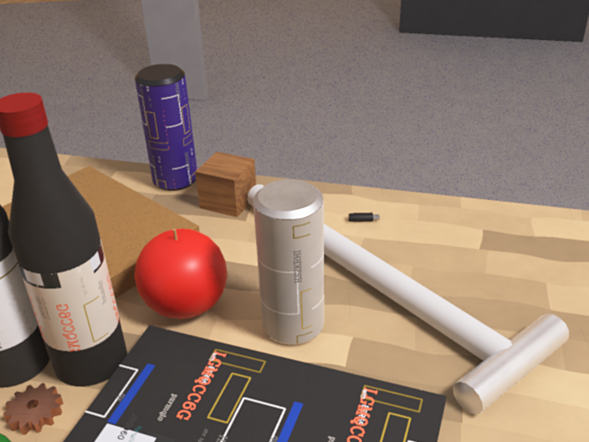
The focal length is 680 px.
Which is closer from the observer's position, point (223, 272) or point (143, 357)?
point (143, 357)

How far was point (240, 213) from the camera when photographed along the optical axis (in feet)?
2.392

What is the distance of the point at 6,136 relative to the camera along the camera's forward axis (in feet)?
1.404

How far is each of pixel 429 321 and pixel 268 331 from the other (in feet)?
0.440

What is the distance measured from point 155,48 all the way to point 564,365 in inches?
94.57

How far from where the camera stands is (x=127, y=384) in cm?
51.9

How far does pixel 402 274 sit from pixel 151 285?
21.6 cm

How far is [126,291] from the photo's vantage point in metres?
0.629

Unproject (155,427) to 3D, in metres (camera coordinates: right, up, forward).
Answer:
(-0.100, -0.149, 0.485)

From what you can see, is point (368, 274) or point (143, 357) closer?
point (143, 357)

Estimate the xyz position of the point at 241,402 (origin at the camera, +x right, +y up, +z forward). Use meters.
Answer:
(-0.039, -0.135, 0.502)

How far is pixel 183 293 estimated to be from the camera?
55.4 cm

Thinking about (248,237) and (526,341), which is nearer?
(526,341)

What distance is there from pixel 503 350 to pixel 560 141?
2047 millimetres

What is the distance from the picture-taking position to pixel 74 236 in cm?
46.3

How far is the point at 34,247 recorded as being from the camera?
0.456 meters

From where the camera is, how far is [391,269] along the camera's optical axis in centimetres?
60.5
